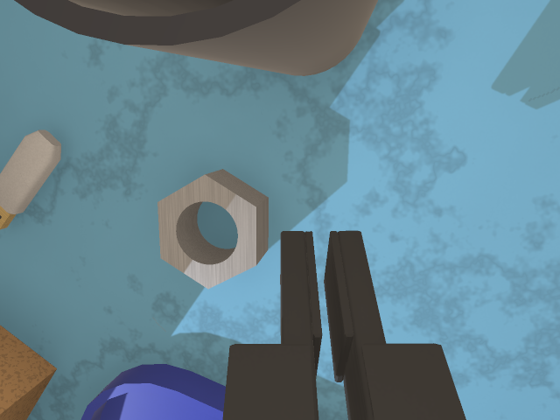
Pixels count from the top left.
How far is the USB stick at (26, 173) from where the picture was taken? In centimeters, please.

17cm

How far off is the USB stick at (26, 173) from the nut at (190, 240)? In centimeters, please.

8cm

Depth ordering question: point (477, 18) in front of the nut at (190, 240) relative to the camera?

yes

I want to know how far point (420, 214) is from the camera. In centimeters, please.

15cm

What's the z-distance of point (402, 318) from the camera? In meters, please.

0.16m

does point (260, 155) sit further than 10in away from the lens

no

